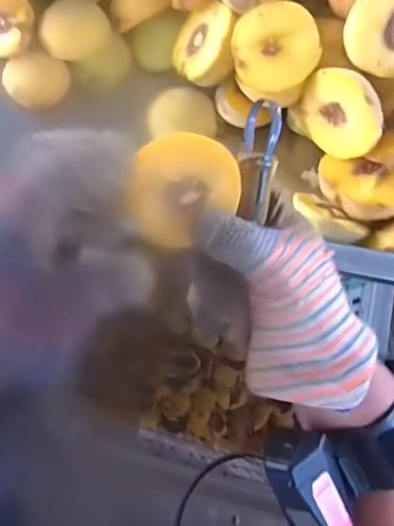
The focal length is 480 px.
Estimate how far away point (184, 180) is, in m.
0.269
